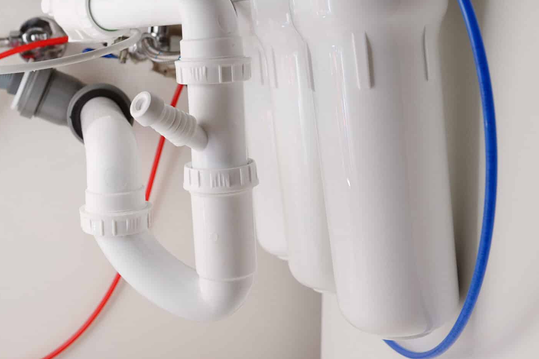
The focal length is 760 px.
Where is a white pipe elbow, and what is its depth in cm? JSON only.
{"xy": [133, 223], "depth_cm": 59.3}
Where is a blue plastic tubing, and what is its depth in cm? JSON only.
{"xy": [487, 143], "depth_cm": 45.7}
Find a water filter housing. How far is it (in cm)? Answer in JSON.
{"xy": [381, 120], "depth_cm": 50.9}
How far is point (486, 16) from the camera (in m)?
0.531
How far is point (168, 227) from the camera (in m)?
0.824
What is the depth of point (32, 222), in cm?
79.7
